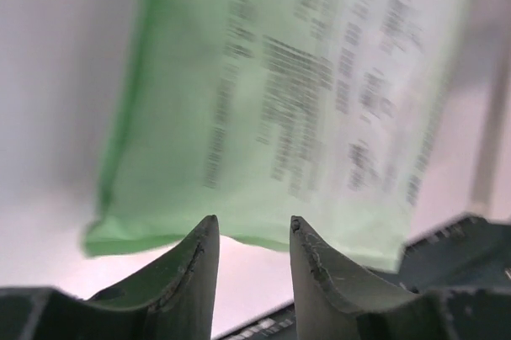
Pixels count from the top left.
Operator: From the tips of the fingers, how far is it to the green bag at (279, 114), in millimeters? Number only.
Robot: 73
